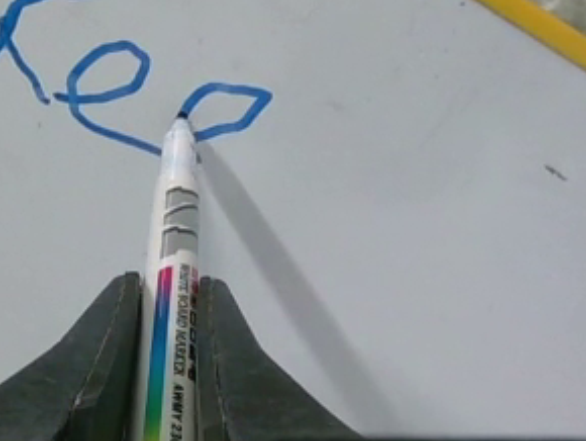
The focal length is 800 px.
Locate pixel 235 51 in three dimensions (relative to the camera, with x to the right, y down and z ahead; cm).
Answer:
(-1.4, -4.0, 18.9)

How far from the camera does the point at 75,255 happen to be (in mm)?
219

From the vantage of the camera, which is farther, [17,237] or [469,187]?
[17,237]

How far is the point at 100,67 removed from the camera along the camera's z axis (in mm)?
197

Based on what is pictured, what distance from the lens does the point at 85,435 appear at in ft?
0.266

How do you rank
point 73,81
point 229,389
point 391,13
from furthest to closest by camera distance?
point 73,81
point 391,13
point 229,389

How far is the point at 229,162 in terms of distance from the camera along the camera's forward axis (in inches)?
7.88

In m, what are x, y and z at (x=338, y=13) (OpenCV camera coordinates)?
(0.010, -0.047, 0.181)

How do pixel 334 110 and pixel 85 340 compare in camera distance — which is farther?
pixel 334 110

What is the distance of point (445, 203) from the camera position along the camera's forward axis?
0.634 ft

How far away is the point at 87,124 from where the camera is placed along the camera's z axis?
0.204m

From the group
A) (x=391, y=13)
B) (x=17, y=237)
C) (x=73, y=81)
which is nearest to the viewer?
(x=391, y=13)

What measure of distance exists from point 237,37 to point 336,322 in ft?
0.253

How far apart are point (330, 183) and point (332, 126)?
1.4 cm

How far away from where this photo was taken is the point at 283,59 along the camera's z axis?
0.187 m

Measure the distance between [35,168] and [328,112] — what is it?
82mm

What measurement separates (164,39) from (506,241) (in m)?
0.095

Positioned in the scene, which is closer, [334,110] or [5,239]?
[334,110]

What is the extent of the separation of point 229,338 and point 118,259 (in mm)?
109

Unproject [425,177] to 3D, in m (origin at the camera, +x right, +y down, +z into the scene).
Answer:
(0.031, -0.010, 0.192)

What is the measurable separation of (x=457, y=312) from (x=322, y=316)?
3.4cm

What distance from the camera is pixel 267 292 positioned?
0.211 m

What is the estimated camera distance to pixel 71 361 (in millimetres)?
103
